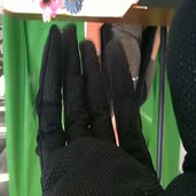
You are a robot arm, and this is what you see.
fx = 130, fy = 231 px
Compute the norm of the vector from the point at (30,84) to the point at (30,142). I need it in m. About 0.335 meters.
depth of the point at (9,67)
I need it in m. About 1.227 meters.
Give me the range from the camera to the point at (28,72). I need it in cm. About 126.2 centimeters.
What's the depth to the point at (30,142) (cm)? About 131.4 centimeters.
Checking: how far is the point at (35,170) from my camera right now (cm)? About 134.7 centimeters.
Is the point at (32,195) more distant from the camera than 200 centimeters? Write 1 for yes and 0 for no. 0
